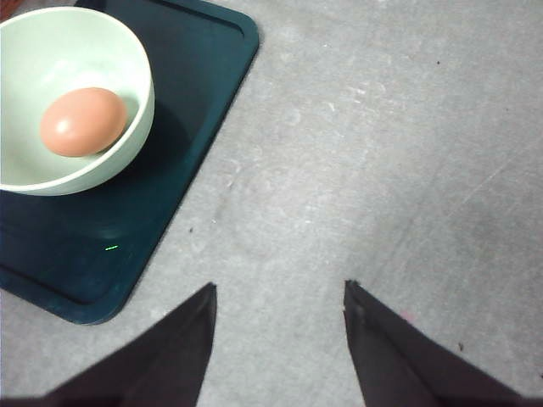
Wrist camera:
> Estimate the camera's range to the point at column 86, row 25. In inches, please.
10.5 inches
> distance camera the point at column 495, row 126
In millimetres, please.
293 millimetres
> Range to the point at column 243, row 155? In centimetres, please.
29.1 centimetres
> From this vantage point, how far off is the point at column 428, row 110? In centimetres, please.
29.9 centimetres
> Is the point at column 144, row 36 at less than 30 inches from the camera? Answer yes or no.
Yes
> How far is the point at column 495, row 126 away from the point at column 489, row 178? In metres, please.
0.043 metres
